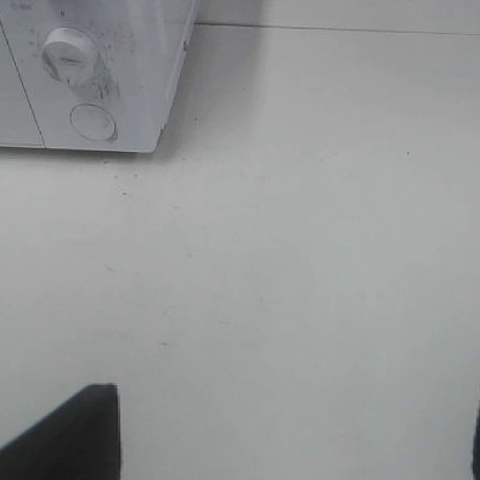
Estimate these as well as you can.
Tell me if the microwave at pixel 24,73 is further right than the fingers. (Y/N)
N.
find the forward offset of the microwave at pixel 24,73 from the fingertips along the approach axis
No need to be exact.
Around 0.39 m to go.
